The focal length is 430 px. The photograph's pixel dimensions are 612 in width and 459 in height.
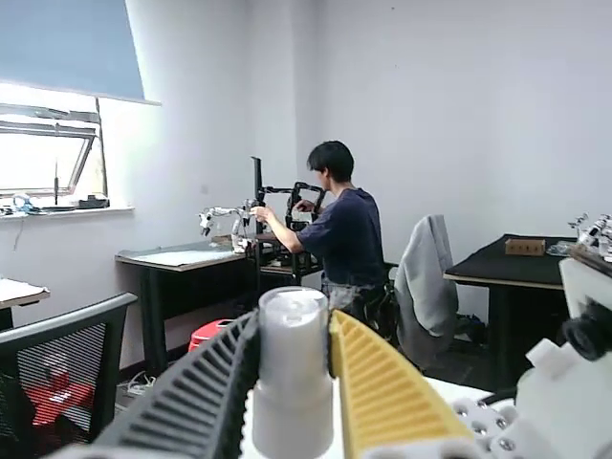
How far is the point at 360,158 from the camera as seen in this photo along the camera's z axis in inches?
112.38

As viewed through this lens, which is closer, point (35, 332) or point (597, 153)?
point (35, 332)

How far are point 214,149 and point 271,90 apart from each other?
2.065 ft

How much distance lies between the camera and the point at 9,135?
2.003 meters

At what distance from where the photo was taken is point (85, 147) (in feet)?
7.351

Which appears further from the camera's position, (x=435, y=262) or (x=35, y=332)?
(x=435, y=262)

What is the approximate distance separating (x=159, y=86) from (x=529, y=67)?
1.979 meters

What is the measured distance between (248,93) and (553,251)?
212.6 cm

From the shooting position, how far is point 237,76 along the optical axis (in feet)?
9.490

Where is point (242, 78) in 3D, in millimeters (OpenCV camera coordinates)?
(-444, -1026, 2931)

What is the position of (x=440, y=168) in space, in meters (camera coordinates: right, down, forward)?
(0.781, -0.361, 2.542)

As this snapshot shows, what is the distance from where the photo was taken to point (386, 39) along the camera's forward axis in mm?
2650

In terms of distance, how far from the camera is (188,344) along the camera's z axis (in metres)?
2.311

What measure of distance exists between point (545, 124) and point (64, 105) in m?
2.413

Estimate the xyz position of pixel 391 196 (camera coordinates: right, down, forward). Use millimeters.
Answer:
(536, -215, 2752)

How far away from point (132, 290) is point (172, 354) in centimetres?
39.4

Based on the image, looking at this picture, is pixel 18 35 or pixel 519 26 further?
pixel 519 26

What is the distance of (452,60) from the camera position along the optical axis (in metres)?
2.429

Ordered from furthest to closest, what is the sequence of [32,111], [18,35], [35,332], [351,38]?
1. [351,38]
2. [32,111]
3. [18,35]
4. [35,332]

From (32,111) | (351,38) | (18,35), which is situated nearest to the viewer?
(18,35)

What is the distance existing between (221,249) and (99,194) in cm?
69.5

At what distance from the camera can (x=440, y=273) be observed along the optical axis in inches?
69.66

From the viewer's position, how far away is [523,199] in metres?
2.289
